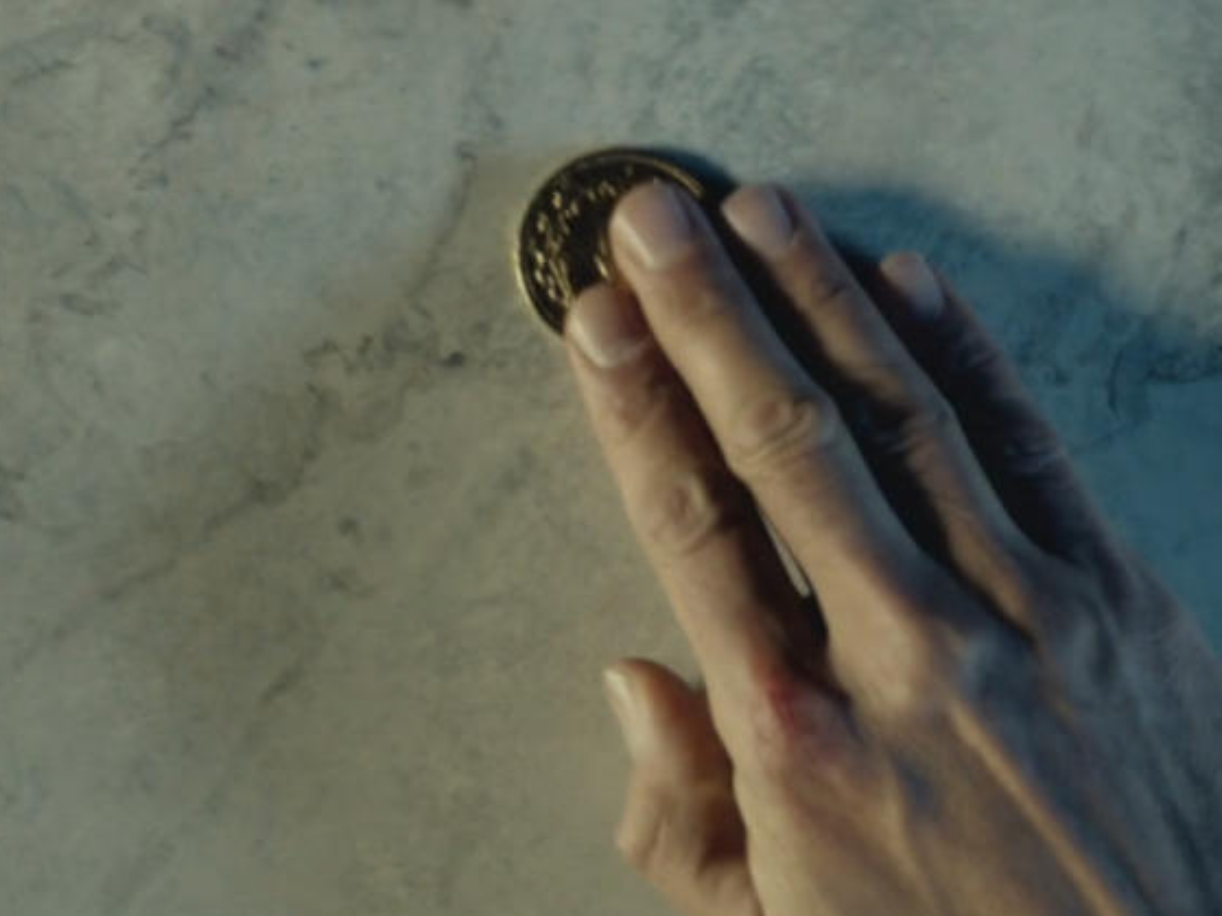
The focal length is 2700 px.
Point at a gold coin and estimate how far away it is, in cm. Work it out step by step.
Location: (586, 224)
Edges: (523, 283), (661, 156)
Apparent size = √((661 - 523)² + (283 - 156)²) = 188 px
True size ≈ 3.3 cm
Depth = focal length · true size / apparent size = 2700 · 3.3 / 188 = 47.4 cm
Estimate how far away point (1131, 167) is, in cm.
49.4
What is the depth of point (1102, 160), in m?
0.494
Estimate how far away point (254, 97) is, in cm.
47.5
